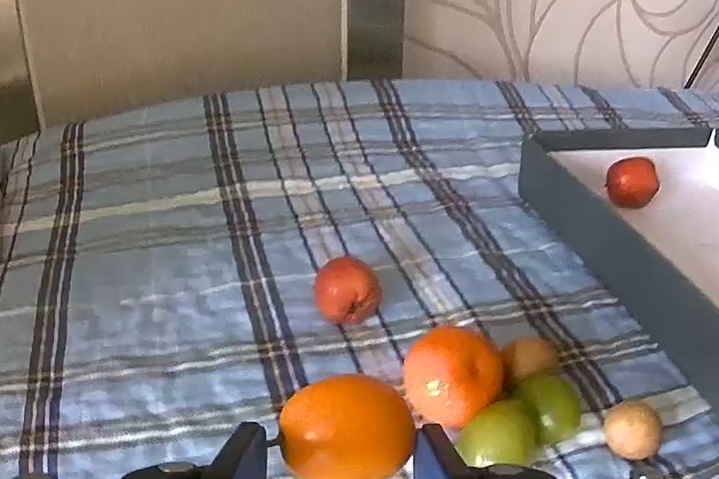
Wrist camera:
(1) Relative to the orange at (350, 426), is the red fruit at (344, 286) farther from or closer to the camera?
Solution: farther
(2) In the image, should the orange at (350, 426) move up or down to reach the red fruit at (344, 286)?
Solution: up
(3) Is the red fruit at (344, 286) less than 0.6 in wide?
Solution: no
